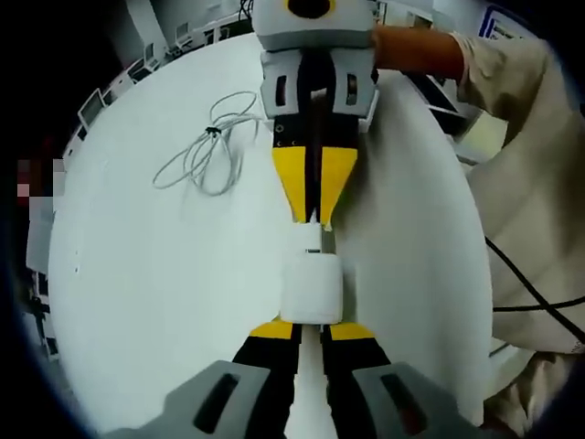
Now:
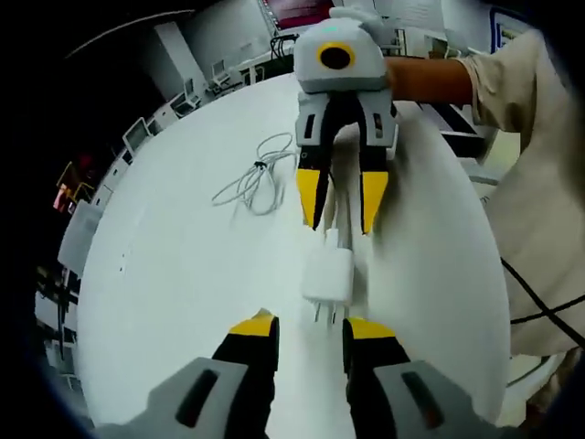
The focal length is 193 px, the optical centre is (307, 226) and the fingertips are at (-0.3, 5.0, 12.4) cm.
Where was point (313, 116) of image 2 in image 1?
[283, 78]
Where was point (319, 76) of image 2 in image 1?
[287, 28]
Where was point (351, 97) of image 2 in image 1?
[324, 53]
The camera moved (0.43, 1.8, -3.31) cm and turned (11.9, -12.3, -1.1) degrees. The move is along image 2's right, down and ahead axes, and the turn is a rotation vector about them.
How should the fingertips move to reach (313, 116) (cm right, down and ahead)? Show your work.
Match in image 1: (283, 78)
Lens distortion: too large to triangulate
Depth ≈ 16.3 cm
Right of the camera ≈ 0.6 cm
Down from the camera ≈ -10.4 cm
From the fingertips = (right, down, depth) − fingertips = (0.6, -10.4, 16.3) − (-0.3, 5.0, 12.4) = (0.9, -15.4, 3.9) cm
Between the fingers? no
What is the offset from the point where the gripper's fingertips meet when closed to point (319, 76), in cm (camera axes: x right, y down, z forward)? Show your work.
Match in image 1: (287, 28)
Lens distortion: too large to triangulate
Depth ≈ 13.1 cm
Right of the camera ≈ 1.1 cm
Down from the camera ≈ -13.0 cm
From the fingertips = (right, down, depth) − fingertips = (1.1, -13.0, 13.1) − (-0.3, 5.0, 12.4) = (1.4, -18.0, 0.7) cm
Between the fingers? no
